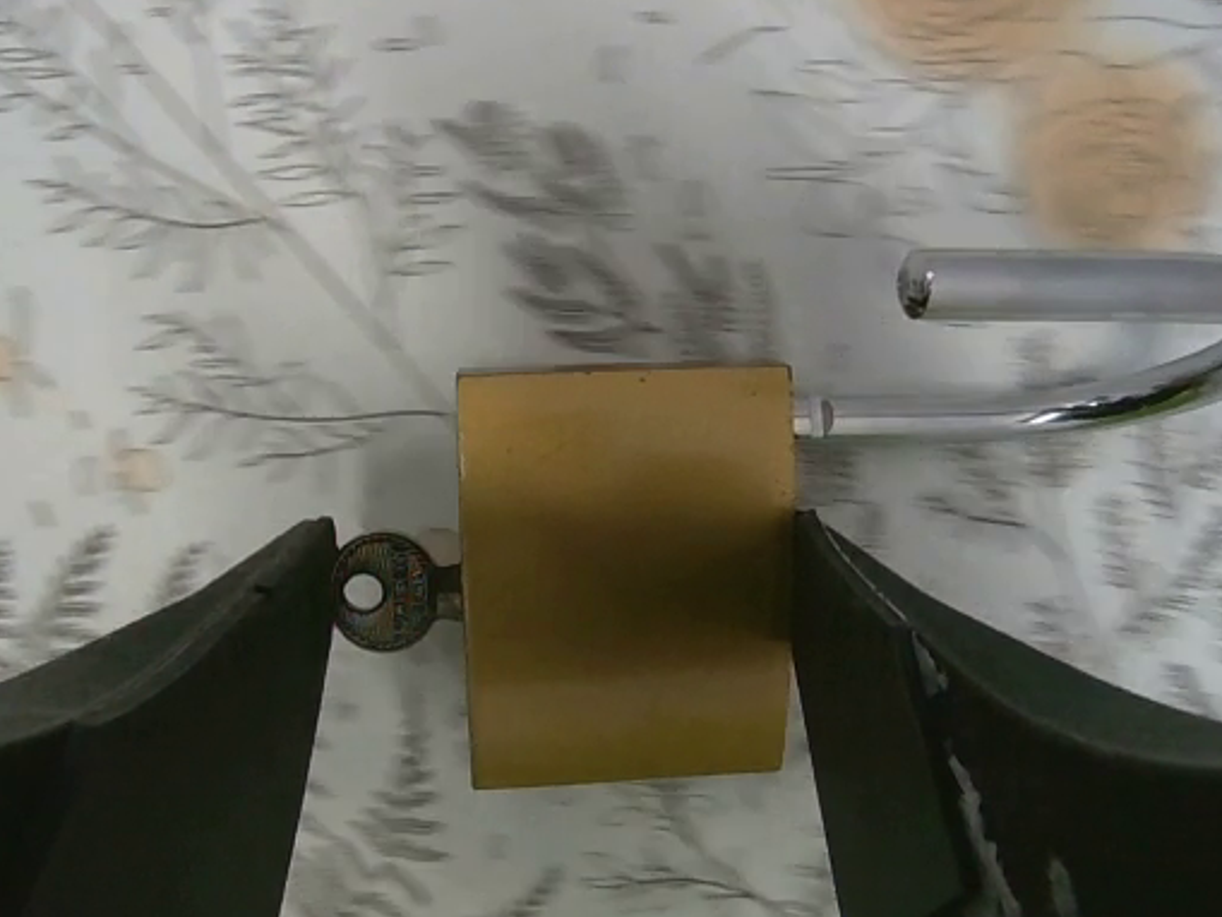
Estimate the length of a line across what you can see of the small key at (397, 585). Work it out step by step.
Actual size: about 1.8 cm
Edges: (397, 534), (397, 649)
Apparent size = 649 - 534 = 115 px
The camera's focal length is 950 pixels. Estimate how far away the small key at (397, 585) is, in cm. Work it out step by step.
Depth = focal length * actual size / apparent size = 950 * 1.8 / 115 = 14.9 cm
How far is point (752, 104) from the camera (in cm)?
14.7
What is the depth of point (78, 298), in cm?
16.3
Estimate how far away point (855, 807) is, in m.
0.114
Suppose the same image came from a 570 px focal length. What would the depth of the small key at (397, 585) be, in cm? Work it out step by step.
Depth = focal length * actual size / apparent size = 570 * 1.8 / 115 = 8.9 cm
